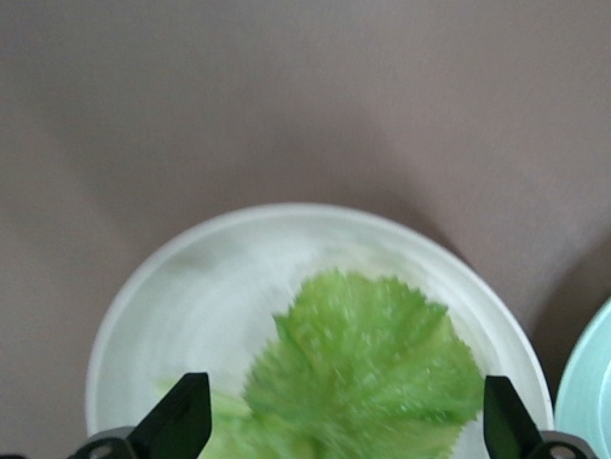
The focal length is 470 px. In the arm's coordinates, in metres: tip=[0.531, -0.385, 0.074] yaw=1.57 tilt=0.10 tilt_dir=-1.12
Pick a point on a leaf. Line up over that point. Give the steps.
Leaf: at (361, 378)
Going straight down, the gripper lands at: (364, 343)
Offset right in the picture ≈ -0.002 m
Offset up in the picture ≈ -0.016 m
Picture right, in the arm's axes = (cos(yaw), sin(yaw)) = (cos(1.57), sin(1.57)) = (0.001, 1.000)
Picture up, in the arm's axes = (-sin(yaw), cos(yaw)) = (-1.000, 0.001)
Move = offset right * picture right + offset up * picture up = -0.002 * (0.001, 1.000) + (-0.016) * (-1.000, 0.001) = (0.016, -0.002) m
Target = tip + move = (0.531, -0.385) + (0.016, -0.002) = (0.547, -0.387) m
Length of the move = sqrt(0.016^2 + (-0.002)^2) = 0.016 m
Lined up already (within 0.02 m)? 0.016 < 0.02, so yes
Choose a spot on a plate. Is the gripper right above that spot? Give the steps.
Plate: at (215, 280)
Going straight down, the gripper lands at: (364, 343)
Offset right in the picture ≈ -0.072 m
Offset up in the picture ≈ 0.029 m
Picture right, in the arm's axes = (cos(yaw), sin(yaw)) = (cos(1.57), sin(1.57)) = (0.001, 1.000)
Picture up, in the arm's axes = (-sin(yaw), cos(yaw)) = (-1.000, 0.001)
Move = offset right * picture right + offset up * picture up = -0.072 * (0.001, 1.000) + 0.029 * (-1.000, 0.001) = (-0.029, -0.072) m
Target = tip + move = (0.531, -0.385) + (-0.029, -0.072) = (0.502, -0.457) m
Length of the move = sqrt((-0.029)^2 + (-0.072)^2) = 0.078 m
Lined up (within 0.02 m)? 0.078 >= 0.02, so no
